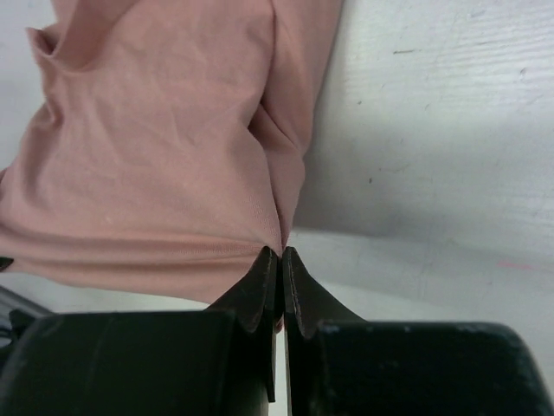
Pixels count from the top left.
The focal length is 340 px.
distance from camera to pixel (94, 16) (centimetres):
24
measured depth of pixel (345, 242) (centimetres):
21
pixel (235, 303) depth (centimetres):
8
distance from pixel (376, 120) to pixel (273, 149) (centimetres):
6
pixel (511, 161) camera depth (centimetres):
16
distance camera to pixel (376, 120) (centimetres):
18
